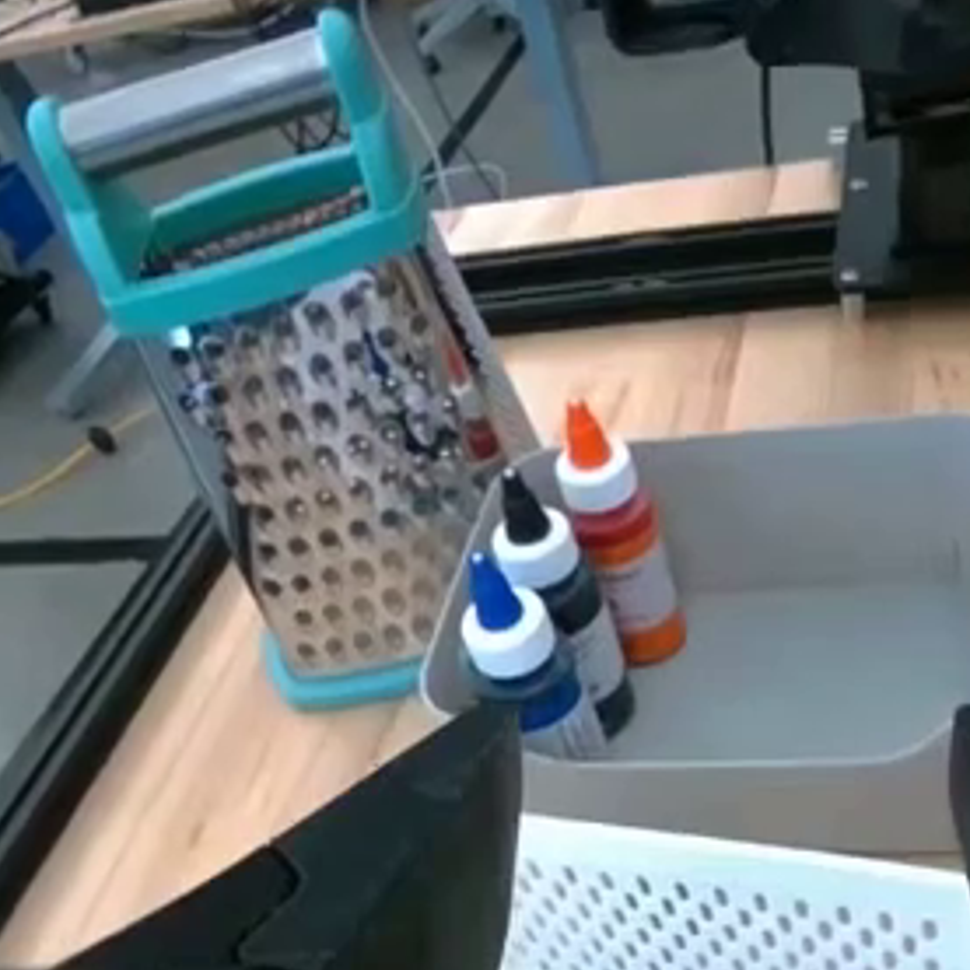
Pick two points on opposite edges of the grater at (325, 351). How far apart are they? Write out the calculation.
Actual span: about 11.5 cm
Edge pixels: (172, 418), (464, 291)
Apparent span = sqrt((464 - 172)^2 + (418 - 291)^2) = 318 px
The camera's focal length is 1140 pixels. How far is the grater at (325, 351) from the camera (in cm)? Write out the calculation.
Depth = focal length * actual span / apparent span = 1140 * 11.5 / 318 = 41.2 cm
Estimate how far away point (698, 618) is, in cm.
47.3
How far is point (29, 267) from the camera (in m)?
3.02
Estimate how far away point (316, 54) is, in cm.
36.8
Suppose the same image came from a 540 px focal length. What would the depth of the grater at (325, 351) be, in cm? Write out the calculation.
Depth = focal length * actual span / apparent span = 540 * 11.5 / 318 = 19.5 cm
